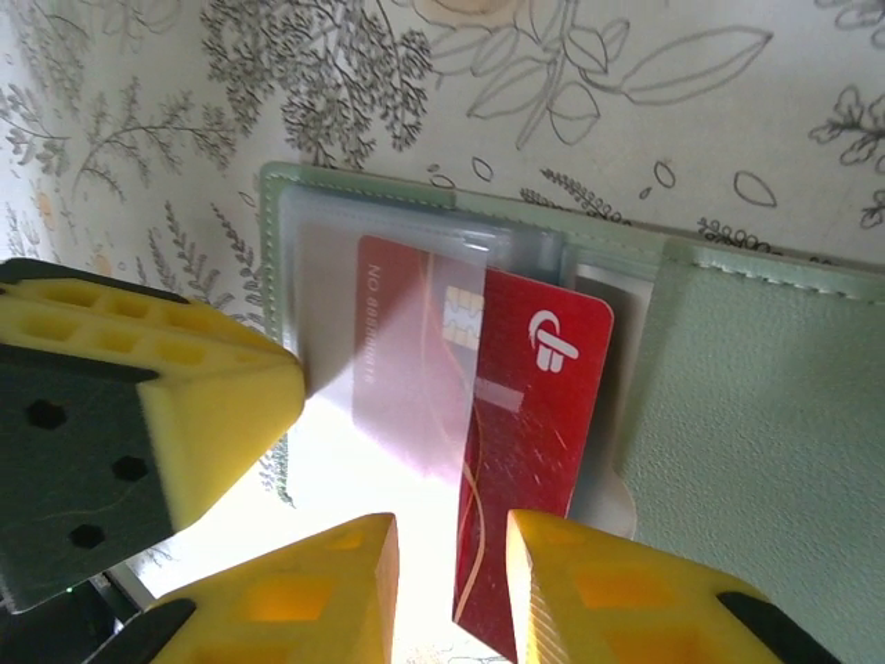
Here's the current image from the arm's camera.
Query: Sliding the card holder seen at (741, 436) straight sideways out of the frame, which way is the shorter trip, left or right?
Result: right
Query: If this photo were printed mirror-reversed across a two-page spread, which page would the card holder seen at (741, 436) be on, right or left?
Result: left
